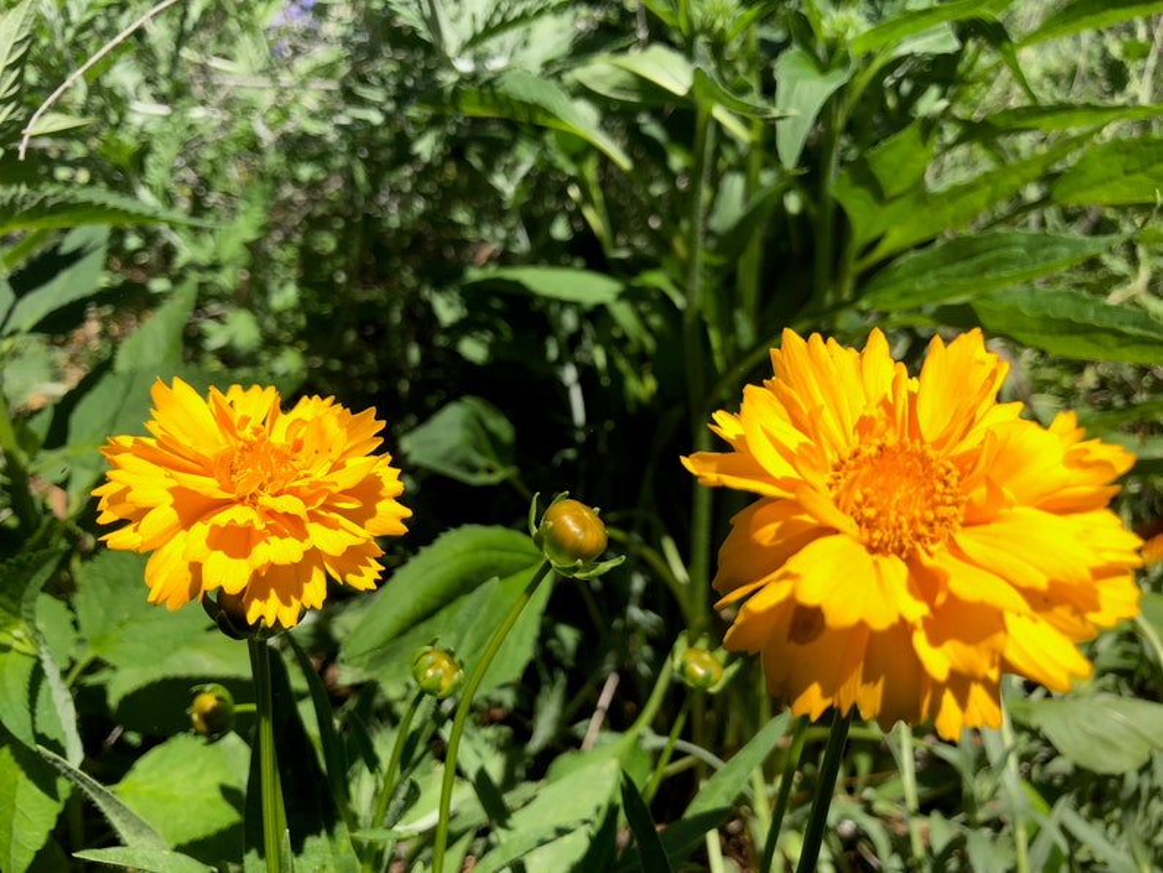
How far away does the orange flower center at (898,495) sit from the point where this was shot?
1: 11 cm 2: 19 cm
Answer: 2: 19 cm
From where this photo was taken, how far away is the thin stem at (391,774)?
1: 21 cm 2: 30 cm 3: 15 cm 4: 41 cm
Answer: 1: 21 cm
